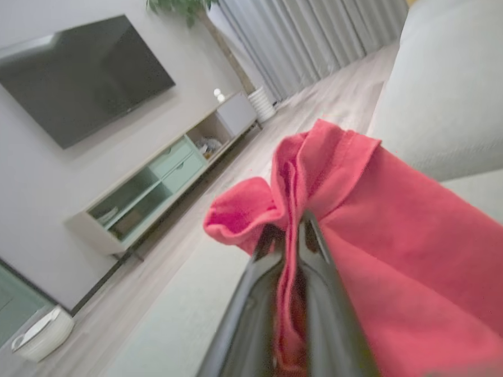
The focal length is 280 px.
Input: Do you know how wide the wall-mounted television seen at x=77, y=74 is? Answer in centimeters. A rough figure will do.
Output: Something like 74 cm.
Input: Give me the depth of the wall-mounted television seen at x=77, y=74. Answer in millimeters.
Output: The depth is 1991 mm.
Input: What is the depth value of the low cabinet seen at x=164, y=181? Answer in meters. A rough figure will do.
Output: It's roughly 2.11 m from the lens.
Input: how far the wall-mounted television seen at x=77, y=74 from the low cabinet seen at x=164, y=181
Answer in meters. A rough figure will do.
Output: They're about 1.00 m apart.
